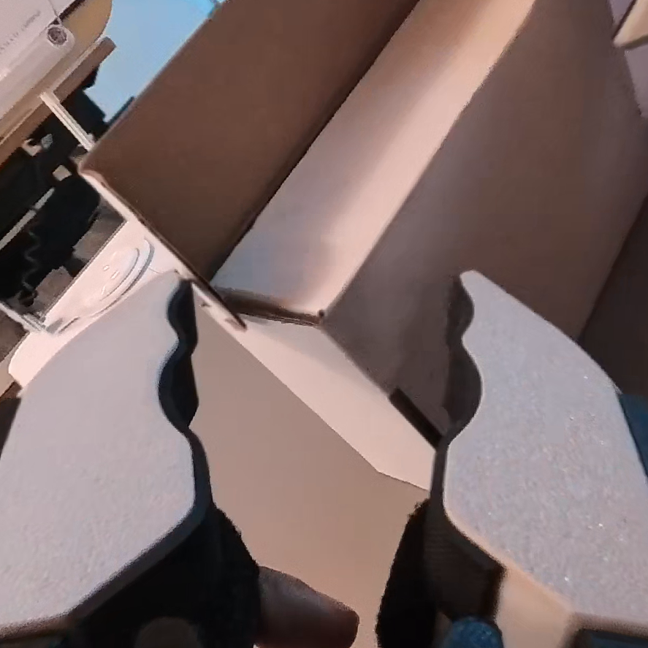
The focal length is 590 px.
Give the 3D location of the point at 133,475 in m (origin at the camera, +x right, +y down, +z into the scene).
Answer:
(-0.025, 0.020, 0.078)

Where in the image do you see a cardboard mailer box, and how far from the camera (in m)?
[458,150], 0.150 m

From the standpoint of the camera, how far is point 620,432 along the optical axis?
8.3 centimetres

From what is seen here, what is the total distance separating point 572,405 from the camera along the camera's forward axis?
88 millimetres

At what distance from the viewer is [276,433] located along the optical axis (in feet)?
0.90

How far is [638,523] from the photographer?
2.79 inches

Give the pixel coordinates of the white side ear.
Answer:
(342, 399)

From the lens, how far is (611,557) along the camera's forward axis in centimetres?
6.7

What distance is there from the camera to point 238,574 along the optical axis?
0.19 meters

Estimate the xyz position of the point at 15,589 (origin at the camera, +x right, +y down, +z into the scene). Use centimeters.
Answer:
(-3.3, 2.9, 6.4)

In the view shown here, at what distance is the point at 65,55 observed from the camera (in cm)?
41.7

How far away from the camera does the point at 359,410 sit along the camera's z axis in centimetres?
17.1
